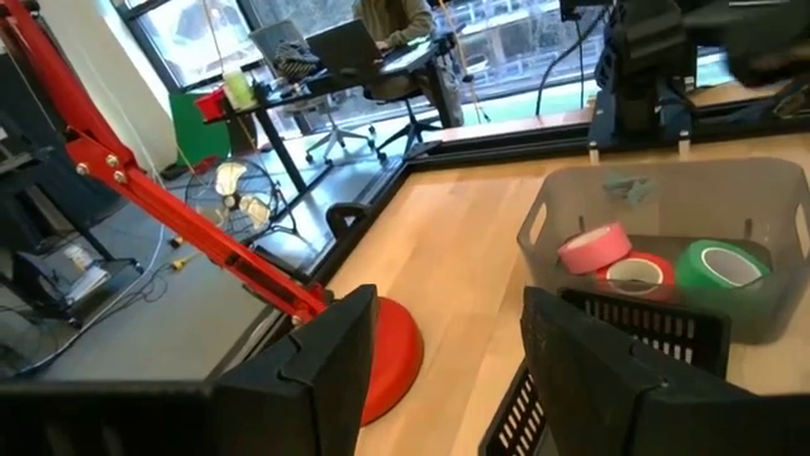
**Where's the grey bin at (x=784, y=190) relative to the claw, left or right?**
right

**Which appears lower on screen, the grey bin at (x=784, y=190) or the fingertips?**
the fingertips

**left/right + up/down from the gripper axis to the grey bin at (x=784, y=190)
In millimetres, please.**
296 to the right, 26 down

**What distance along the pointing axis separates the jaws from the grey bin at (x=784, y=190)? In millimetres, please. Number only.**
228

